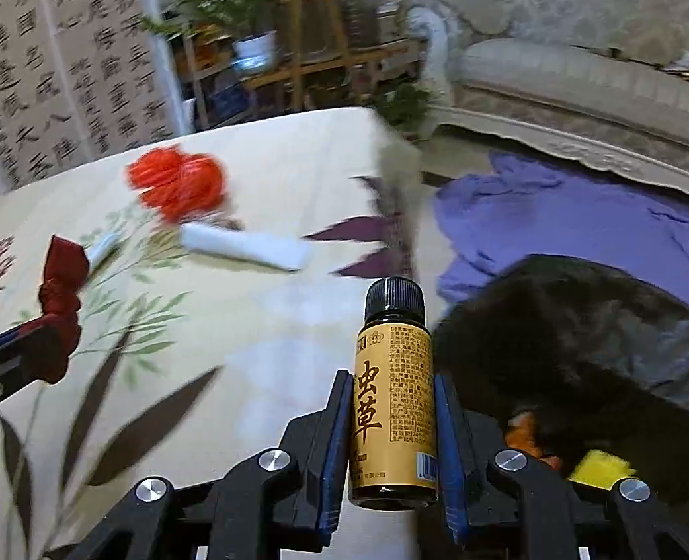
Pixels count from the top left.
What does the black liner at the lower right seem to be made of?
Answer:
It seems to be made of thin, shiny plastic.
Tell me the distance between the camera and the spot at pixel (563, 67). A rough figure will do.
Answer:
1.21 m.
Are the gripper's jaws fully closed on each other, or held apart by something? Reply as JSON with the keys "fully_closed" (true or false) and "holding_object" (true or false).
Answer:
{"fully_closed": false, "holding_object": true}
Would you say the black-lined trash bag at (625, 360) sits under 0.1 m away from the camera? Answer yes or no.
Answer:
No.
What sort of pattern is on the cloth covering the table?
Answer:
The pale cloth has a pattern of leaves and sprigs in green, brown and dark purple.
From this vantage point, how far off is the spot at pixel (282, 22)? A rough figure will do.
Answer:
1.24 m.
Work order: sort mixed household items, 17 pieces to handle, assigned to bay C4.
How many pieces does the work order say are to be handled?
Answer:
The work order says 17 pieces are to be handled.
how about the spot at pixel (351, 438), is it farther than 0.2 m from the camera
Answer yes or no.
Answer:
No.
